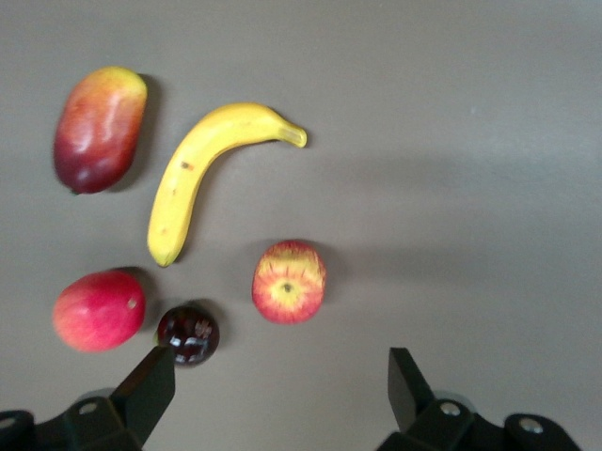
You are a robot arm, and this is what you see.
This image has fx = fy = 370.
(1) Suppose the photo fades out column by column, beginning on the left. Is the red-yellow mango at (99,127) gone before the middle of the picture?
Solution: yes
(2) Pushing a blind up over this picture from the bottom, which disappears first: the apple at (289,280) or the curved yellow banana at (202,169)?
Solution: the apple
(3) Once the picture is given a quarter turn to the left, is the apple at (289,280) positioned lower or higher than the pinkish-red round fruit at (99,308)?
Solution: higher
(4) Would a gripper moving from the pinkish-red round fruit at (99,308) to the curved yellow banana at (202,169) need to go leftward in the frame?
Solution: no
(5) To lose sight of the curved yellow banana at (202,169) as quickly as possible by panning, which way should the camera go, left or right?
Solution: right
(6) If you cut the photo in half but wanted to keep the dark round fruit at (186,334), which half would you keep, right or left?
Solution: left
